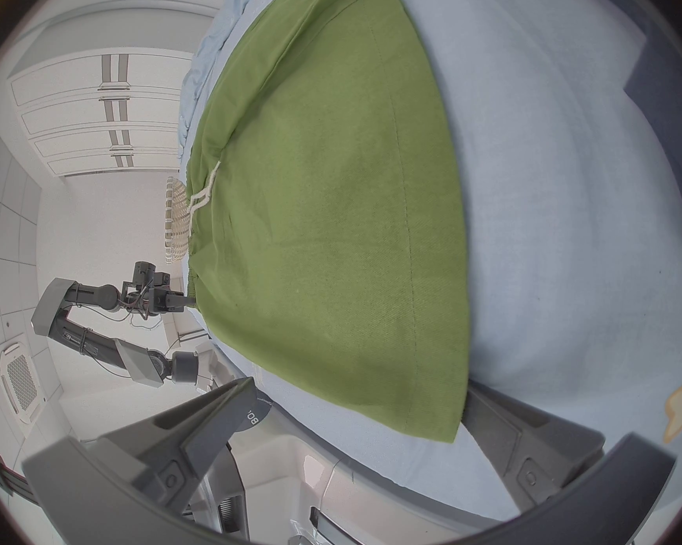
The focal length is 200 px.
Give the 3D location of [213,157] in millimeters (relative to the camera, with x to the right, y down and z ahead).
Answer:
(-167, -151, 218)

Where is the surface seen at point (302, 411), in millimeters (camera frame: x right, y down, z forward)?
(-37, 131, 165)

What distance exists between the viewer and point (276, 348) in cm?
15.2

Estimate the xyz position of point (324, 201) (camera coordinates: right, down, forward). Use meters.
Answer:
(-0.009, -0.038, 0.105)

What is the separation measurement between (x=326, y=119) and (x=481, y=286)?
0.113 meters

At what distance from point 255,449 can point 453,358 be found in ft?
0.725

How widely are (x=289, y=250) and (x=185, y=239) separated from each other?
0.547 m

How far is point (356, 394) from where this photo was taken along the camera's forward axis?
9.4cm

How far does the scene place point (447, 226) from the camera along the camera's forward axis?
6.6 cm

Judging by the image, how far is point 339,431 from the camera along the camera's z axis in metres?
0.132

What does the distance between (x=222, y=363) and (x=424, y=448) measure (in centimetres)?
42.2

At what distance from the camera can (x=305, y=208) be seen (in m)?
0.117

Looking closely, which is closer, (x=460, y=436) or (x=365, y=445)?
(x=460, y=436)

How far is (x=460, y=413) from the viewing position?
63 millimetres

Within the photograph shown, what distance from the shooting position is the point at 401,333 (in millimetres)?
82

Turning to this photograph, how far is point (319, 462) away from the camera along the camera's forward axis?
143 millimetres

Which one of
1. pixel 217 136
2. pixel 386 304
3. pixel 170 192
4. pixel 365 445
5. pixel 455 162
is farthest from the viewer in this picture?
pixel 170 192

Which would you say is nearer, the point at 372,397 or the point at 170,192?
the point at 372,397

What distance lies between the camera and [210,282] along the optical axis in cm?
24.9

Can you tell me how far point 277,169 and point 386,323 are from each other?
0.128 m

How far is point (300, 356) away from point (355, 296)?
0.221 feet

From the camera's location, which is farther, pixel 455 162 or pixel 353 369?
pixel 353 369

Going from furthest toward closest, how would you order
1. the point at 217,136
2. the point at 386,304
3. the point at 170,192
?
the point at 170,192 → the point at 217,136 → the point at 386,304
